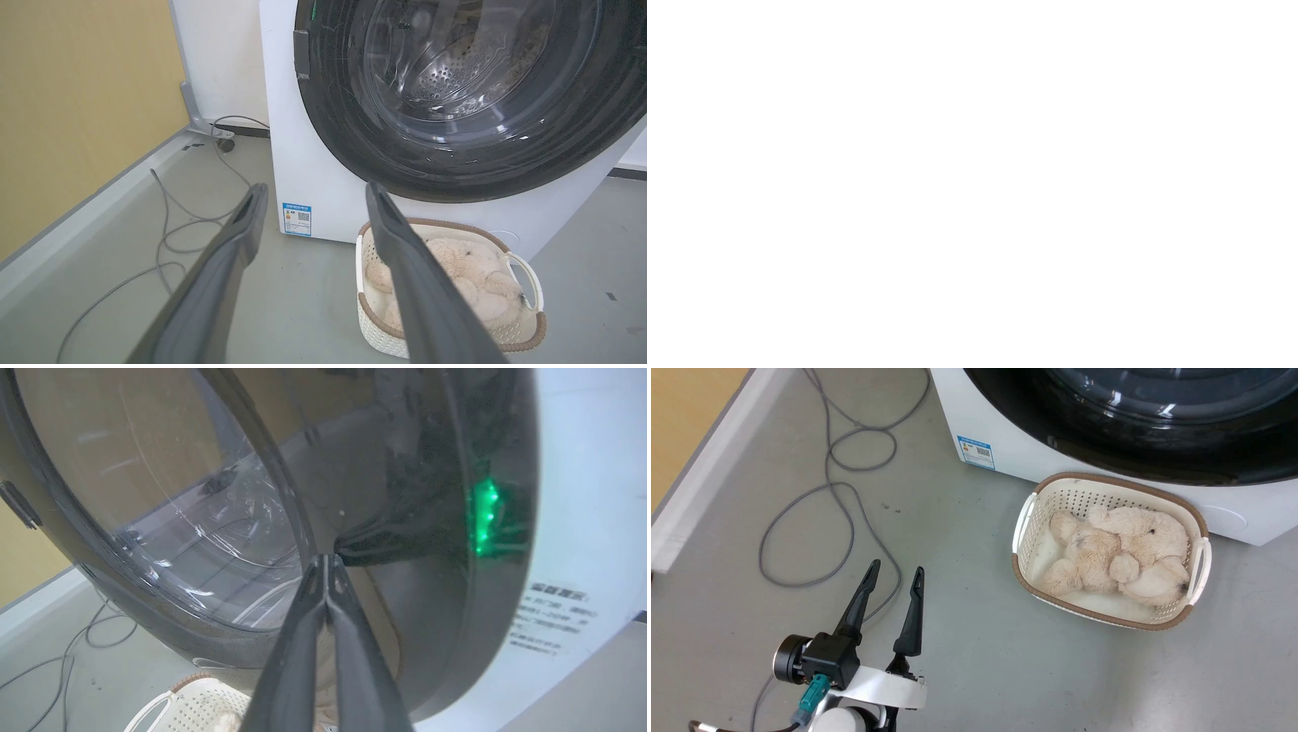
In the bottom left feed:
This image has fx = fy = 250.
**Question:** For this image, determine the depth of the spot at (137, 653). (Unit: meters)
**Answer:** It's roughly 0.645 meters from the lens.

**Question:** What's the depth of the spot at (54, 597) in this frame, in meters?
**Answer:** Its depth is about 0.810 meters.

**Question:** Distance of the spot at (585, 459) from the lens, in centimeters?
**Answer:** Around 7.6 centimeters.

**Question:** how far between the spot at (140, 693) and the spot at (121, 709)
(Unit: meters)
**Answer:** My estimate is 0.046 meters.

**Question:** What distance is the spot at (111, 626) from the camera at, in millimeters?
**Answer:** Somewhere near 716 millimeters.

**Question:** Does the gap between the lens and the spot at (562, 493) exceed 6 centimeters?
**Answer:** yes

